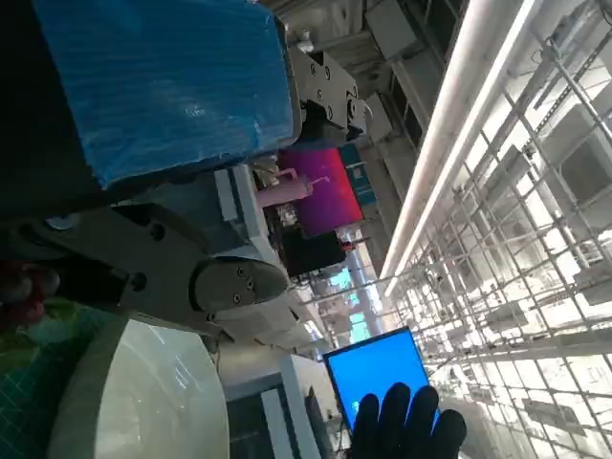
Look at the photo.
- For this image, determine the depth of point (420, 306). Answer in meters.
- 5.456m
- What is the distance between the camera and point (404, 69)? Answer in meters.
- 4.225m
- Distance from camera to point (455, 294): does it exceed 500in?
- no
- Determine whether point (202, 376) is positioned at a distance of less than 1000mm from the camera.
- yes
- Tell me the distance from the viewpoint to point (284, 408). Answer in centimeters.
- 120.7cm
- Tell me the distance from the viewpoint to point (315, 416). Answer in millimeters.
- 1282mm
